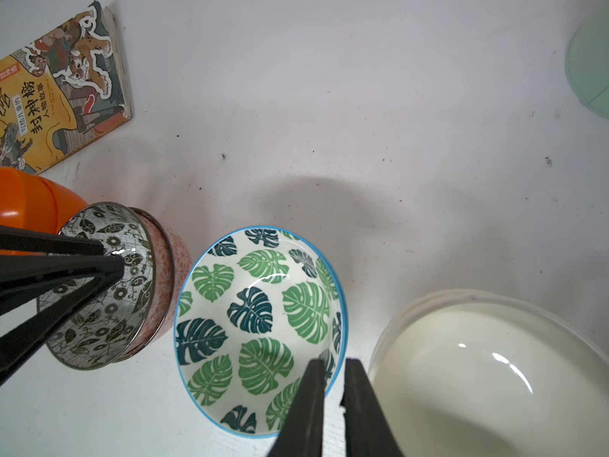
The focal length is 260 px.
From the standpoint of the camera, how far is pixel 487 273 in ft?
0.611

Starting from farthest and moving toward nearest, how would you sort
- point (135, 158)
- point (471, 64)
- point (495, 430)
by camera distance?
point (135, 158)
point (471, 64)
point (495, 430)

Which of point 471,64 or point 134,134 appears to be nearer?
point 471,64

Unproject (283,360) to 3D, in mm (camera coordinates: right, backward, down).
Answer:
(-15, -203, 96)

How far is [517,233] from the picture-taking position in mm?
183

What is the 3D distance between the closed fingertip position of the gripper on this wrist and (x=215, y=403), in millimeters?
122

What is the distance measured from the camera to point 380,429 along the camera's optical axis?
0.202 ft

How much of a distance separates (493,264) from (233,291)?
20.8 centimetres

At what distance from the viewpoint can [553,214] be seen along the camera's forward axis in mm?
177

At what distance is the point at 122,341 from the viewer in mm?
228

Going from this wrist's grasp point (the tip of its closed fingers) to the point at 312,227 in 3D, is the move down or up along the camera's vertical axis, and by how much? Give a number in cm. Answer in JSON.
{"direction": "up", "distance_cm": 5.1}

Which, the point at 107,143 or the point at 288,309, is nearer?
the point at 288,309

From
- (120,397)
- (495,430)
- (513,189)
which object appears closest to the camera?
(495,430)

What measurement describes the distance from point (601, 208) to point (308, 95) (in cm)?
26.0

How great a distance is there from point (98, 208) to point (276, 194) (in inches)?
5.65

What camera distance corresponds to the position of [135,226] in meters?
0.246

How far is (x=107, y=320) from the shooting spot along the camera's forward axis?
0.246m

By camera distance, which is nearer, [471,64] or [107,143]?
[471,64]

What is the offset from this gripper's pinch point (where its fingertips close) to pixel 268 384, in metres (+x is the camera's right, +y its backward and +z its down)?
(-0.036, -0.098, 0.057)

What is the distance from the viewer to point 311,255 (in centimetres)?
16.8

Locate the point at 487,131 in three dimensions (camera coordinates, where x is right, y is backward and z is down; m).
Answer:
(0.154, -0.201, -0.077)

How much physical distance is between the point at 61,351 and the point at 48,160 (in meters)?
0.269

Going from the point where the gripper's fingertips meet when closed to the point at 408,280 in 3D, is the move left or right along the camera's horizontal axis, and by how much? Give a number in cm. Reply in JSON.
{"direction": "right", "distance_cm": 7.6}

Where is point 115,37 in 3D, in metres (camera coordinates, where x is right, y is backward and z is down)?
(-0.247, -0.363, -0.235)

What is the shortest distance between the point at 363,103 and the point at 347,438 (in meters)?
0.241

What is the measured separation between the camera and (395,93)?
9.15 inches

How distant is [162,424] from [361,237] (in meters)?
0.251
